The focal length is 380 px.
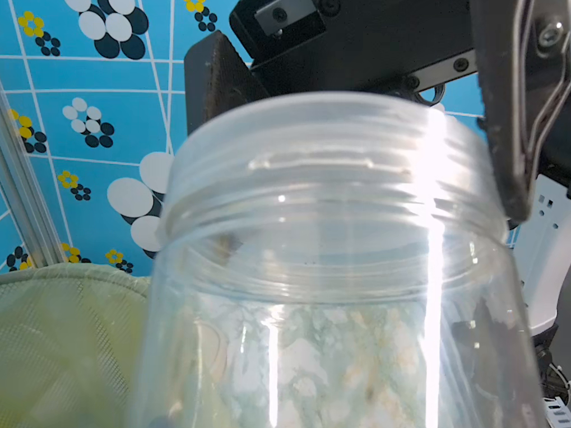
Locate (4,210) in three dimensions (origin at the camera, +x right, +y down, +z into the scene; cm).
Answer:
(-45.6, -0.5, 67.6)

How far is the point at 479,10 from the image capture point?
0.072 m

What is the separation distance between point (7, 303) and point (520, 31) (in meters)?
0.392

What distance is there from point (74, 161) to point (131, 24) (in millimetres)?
248

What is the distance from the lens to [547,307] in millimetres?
402

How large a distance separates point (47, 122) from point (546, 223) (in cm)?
73.5

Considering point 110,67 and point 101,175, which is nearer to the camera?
point 110,67

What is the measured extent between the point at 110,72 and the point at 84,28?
0.062 m

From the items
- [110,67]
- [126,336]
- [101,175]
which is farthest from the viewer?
[101,175]

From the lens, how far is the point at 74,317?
1.139ft

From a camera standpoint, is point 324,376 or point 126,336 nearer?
point 324,376

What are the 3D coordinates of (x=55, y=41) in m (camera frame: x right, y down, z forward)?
(-0.338, -0.241, 0.611)

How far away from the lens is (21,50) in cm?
61.7

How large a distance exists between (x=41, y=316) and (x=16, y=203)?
0.441m

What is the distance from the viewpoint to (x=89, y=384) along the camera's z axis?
37.1cm

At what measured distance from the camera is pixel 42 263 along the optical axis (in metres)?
0.757

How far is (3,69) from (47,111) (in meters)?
0.074

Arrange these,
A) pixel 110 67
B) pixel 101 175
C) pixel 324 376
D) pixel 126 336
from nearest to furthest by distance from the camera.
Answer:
1. pixel 324 376
2. pixel 126 336
3. pixel 110 67
4. pixel 101 175

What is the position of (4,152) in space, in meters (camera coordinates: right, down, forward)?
(-0.442, -0.091, 0.657)

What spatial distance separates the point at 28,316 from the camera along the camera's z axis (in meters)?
0.341

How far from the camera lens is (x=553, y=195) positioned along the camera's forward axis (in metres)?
0.328

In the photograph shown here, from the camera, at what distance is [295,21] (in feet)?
0.437
